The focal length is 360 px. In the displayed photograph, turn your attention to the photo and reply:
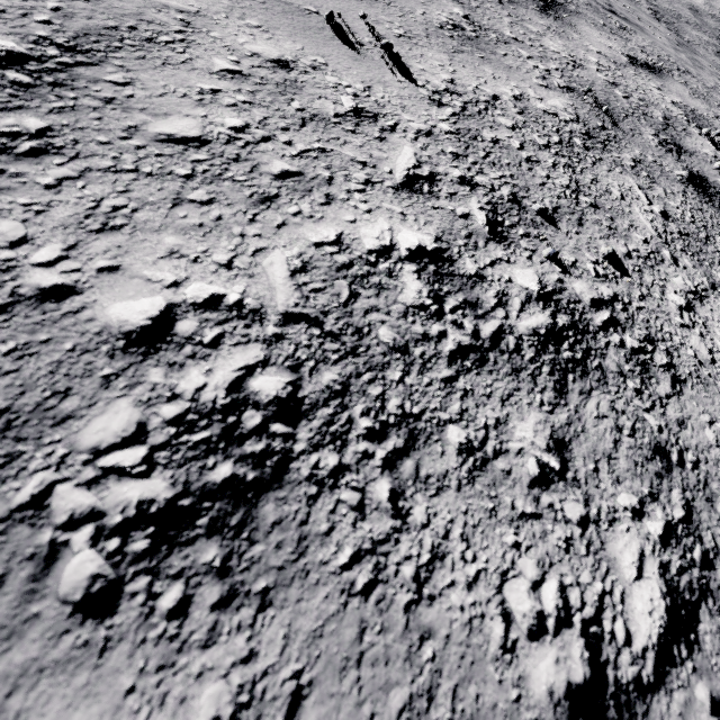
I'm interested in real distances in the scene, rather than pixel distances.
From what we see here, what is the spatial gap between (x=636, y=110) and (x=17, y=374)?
305 centimetres

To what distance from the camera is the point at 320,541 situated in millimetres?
433

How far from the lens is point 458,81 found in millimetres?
1410

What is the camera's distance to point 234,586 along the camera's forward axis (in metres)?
0.39

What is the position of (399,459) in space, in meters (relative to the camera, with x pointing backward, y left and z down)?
(-0.52, -0.06, 0.14)

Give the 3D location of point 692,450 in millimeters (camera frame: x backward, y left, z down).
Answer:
(-735, -679, 185)

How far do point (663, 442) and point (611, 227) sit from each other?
773mm

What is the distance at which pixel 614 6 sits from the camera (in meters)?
5.53

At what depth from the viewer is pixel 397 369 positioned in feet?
1.97

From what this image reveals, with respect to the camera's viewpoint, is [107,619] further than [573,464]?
No

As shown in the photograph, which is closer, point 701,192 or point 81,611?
point 81,611

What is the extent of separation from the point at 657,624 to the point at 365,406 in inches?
20.6

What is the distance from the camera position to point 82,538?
1.20ft

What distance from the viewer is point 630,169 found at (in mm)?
1536

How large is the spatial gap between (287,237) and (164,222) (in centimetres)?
20

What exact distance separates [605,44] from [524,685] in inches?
174

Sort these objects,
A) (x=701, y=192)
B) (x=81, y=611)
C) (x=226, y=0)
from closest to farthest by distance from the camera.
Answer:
(x=81, y=611), (x=226, y=0), (x=701, y=192)

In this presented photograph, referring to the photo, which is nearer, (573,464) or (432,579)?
(432,579)

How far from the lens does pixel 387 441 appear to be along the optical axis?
528mm

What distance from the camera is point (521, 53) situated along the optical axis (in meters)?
1.96

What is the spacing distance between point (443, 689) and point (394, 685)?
2.3 inches

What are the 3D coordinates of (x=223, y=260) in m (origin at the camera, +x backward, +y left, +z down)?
(-0.60, 0.23, -0.17)

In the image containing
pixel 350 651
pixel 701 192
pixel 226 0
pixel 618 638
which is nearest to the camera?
pixel 350 651
